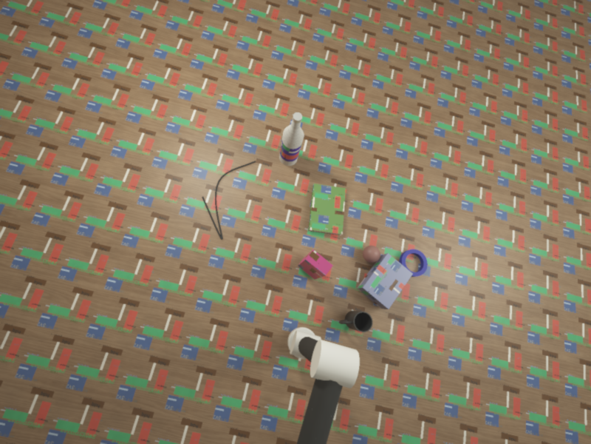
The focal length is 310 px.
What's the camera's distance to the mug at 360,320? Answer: 1.166 metres
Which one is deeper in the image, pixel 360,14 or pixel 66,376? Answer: Pixel 360,14
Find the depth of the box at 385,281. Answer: 1.148 metres
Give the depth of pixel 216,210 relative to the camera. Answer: 1.199 metres
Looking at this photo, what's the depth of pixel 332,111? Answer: 1.379 metres
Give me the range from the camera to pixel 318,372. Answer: 0.634 metres
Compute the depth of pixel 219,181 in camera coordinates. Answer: 1.232 metres
